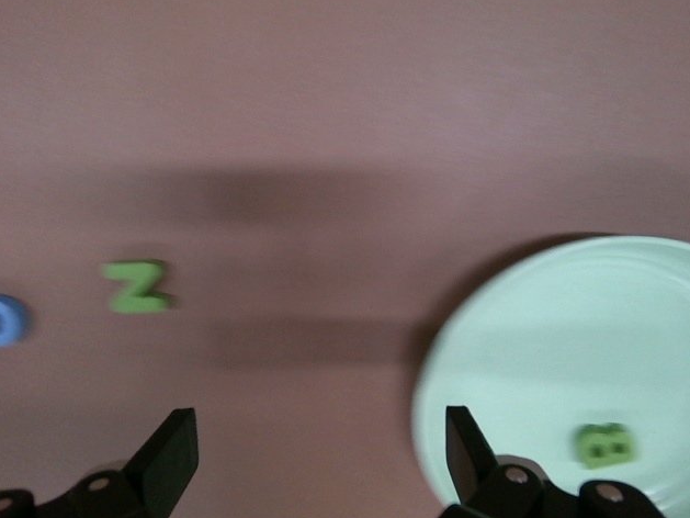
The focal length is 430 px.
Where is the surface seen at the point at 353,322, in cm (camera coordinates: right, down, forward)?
(0.5, 3.6, 24.5)

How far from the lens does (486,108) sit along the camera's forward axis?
0.698ft

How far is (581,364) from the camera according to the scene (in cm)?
23.8

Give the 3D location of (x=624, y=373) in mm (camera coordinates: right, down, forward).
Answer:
(159, 65, 238)

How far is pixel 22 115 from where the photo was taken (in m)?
0.229

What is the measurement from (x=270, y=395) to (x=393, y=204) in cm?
13.7

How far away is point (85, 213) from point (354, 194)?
6.04 inches

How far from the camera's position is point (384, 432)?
10.26 inches

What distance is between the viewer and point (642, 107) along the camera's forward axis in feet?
0.681

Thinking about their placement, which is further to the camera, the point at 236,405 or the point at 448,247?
the point at 236,405

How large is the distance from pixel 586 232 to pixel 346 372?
0.508 ft

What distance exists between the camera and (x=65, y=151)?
0.232 m

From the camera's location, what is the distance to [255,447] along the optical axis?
26.9 centimetres

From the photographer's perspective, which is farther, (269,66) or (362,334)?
(362,334)

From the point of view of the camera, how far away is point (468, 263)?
232 mm

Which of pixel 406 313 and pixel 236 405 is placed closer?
pixel 406 313

